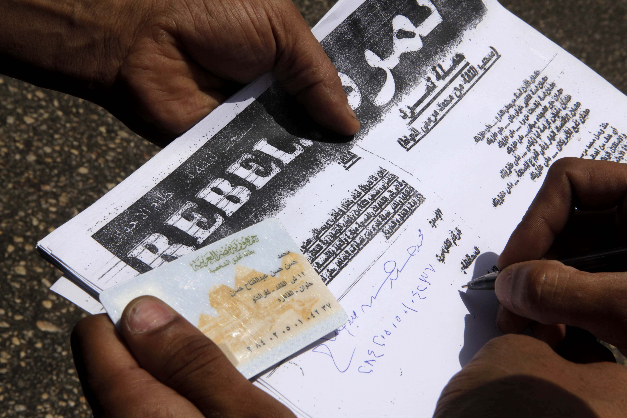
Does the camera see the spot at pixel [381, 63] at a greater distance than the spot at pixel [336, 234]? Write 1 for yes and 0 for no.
1
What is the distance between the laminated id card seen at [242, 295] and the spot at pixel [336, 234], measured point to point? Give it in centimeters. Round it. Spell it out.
Five centimetres
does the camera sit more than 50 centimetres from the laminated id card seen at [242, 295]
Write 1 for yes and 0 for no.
0
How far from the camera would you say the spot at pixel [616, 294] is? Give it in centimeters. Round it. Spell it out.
Twenty-two centimetres
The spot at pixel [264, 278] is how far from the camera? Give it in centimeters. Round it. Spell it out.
Twenty-four centimetres
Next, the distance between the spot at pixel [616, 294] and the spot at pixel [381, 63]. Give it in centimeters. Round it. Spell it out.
Sixteen centimetres
